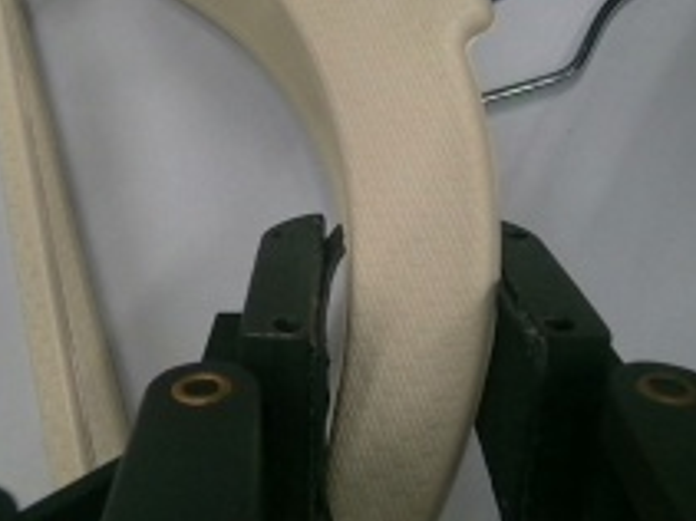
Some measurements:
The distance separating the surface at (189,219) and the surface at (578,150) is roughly 7 cm.
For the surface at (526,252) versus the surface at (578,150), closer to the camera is the surface at (526,252).
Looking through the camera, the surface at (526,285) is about 8 cm away.
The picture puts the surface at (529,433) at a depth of 7 cm.
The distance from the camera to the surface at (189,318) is 12 cm.
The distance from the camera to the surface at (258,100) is 14 cm.
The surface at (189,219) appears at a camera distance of 13 cm.
